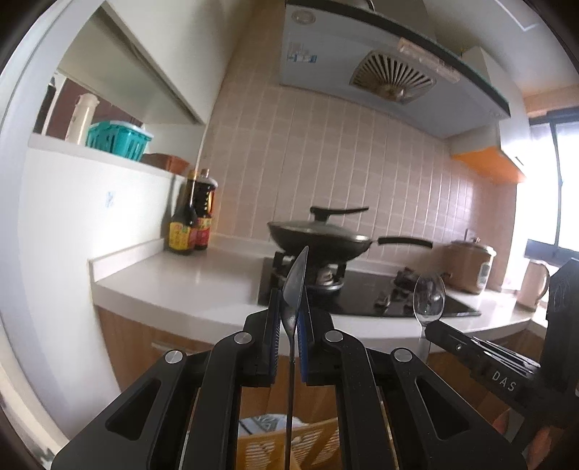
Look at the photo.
Of the point at 446,225 and the point at 131,181, is the latter farther from the camera?
[A] Yes
[B] No
B
Of the point at 139,270 and the point at 286,170, is the latter farther from the camera?
[A] No
[B] Yes
B
Of the point at 318,404 and the point at 423,248, is the latter farther from the camera?
[A] Yes
[B] No
A
What's the distance to the point at 170,305 from the camera position?
[A] 8.3 centimetres
[B] 16.9 centimetres
[C] 34.4 centimetres
[D] 4.1 centimetres
C
The point at 170,305 from the point at 286,170, distance?
[A] 71.8 centimetres
[B] 119.3 centimetres
A
Using depth, how far is the point at 446,225 from the point at 139,270?
[A] 606.3 centimetres
[B] 286.4 centimetres
[C] 135.3 centimetres
[D] 1283.5 centimetres
C
Q: distance between the point at 131,181 and the point at 423,248?
[A] 123.8 centimetres
[B] 29.7 centimetres
[C] 252.9 centimetres
[D] 60.6 centimetres
A
